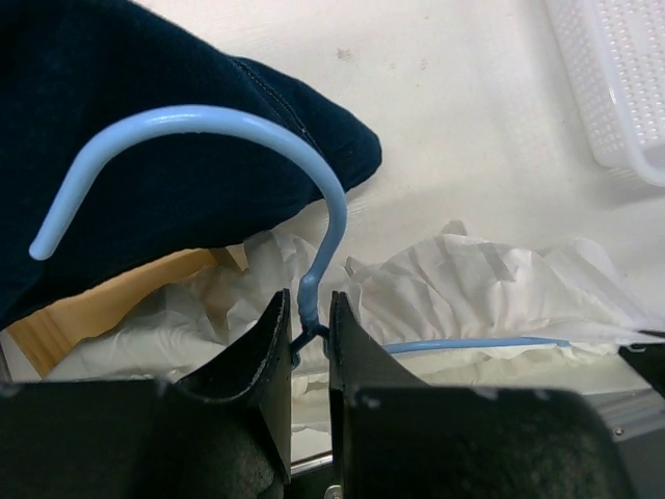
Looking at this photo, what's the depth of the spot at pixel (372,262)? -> Approximately 48.3 cm.
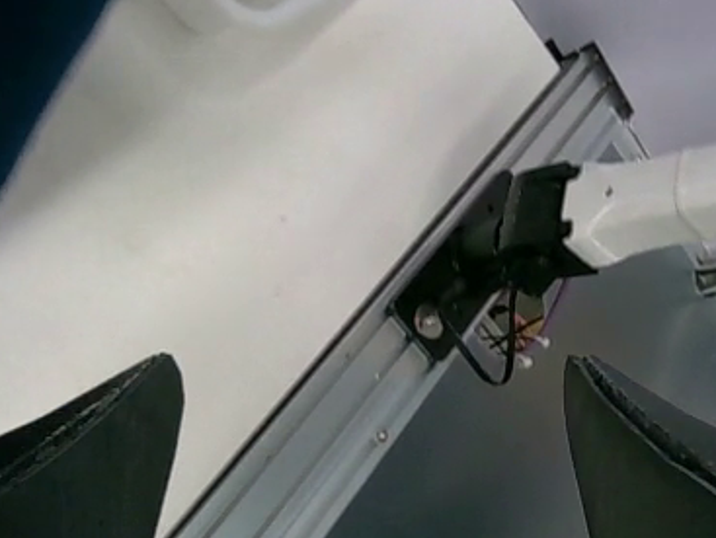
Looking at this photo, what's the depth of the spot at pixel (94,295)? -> Approximately 51.7 cm.
